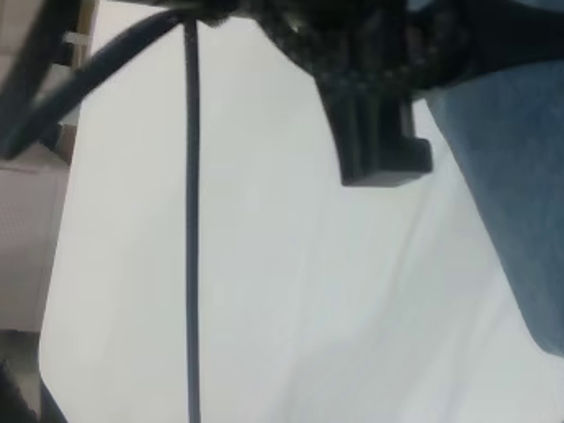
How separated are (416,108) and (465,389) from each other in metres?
0.127

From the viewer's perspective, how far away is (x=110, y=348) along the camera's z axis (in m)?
0.764

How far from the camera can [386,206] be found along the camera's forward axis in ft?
1.552

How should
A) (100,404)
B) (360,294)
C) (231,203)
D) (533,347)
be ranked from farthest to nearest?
(100,404)
(231,203)
(360,294)
(533,347)

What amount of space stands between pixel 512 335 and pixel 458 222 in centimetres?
5.9

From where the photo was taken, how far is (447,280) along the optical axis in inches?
16.88

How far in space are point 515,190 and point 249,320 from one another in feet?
0.813

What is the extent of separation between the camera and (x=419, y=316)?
44.3 centimetres

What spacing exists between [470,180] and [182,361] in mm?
313

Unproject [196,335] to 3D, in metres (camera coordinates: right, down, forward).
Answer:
(-0.055, 0.080, 0.637)

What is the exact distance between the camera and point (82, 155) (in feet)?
2.804

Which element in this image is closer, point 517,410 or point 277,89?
point 517,410

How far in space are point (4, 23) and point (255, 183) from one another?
4.215 feet

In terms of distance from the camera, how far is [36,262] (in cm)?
373.7

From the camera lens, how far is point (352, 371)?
0.484 meters

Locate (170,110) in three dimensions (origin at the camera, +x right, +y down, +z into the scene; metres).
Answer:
(-0.077, -0.070, 0.706)

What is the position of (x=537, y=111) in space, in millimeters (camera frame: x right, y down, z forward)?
(93, -36, 364)

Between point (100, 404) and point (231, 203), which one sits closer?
point (231, 203)

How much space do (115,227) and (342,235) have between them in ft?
1.038

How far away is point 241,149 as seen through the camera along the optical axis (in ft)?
2.000

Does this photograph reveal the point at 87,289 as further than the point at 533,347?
Yes

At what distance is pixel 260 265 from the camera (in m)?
0.574

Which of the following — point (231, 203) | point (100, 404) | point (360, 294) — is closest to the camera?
point (360, 294)
